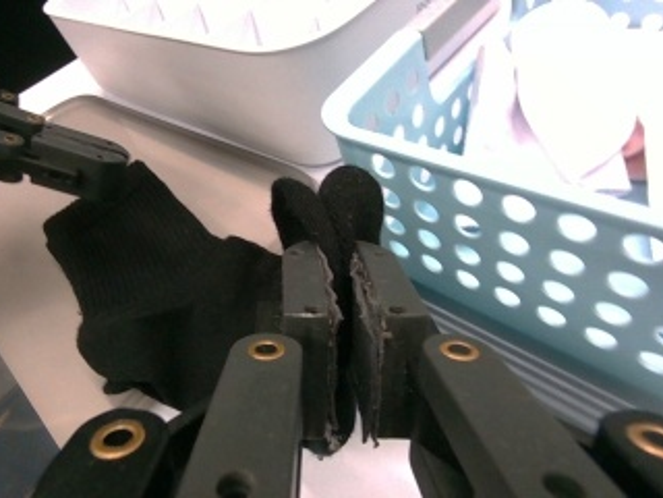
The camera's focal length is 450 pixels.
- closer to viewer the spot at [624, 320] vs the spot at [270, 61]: The spot at [624, 320]
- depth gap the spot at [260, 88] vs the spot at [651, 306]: 10.6 centimetres
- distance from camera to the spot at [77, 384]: 19.9 centimetres
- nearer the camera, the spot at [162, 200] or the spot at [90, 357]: The spot at [90, 357]
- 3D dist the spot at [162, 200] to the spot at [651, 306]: 22.4 centimetres
